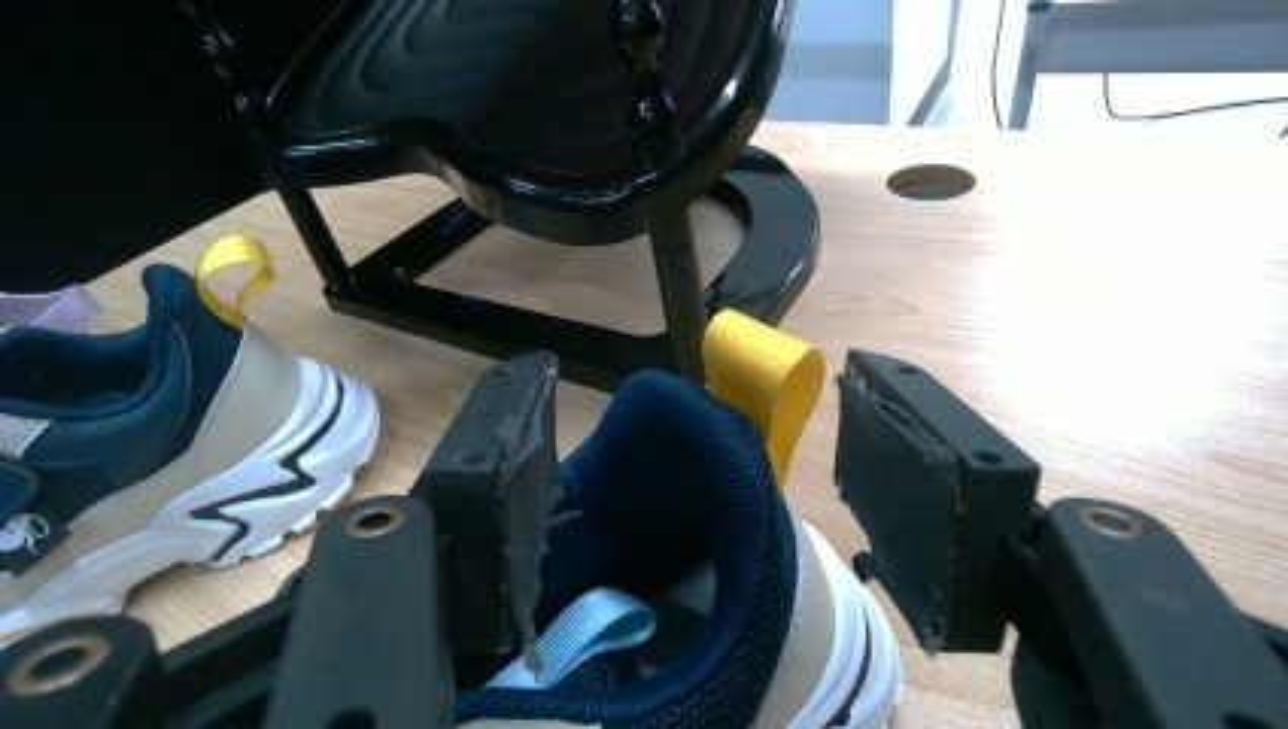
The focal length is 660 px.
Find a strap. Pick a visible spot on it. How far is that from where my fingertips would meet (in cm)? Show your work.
Where the fingertips would meet: pixel (694, 401), depth ≈ 11.2 cm
Strap: pixel (767, 369), depth ≈ 12.1 cm
Forward = object depth - fingertip depth = 12.1 - 11.2 = 0.9 cm
Right of the fingertips ≈ 1.4 cm
Down from the fingertips ≈ -0.5 cm
Straight-line distance = √(forward² + right² + down²) = √(0.9² + 1.4² + (-0.5)²) = 1.7 cm
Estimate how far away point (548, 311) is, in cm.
36.0
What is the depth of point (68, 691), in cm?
4.8
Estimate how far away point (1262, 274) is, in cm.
28.2
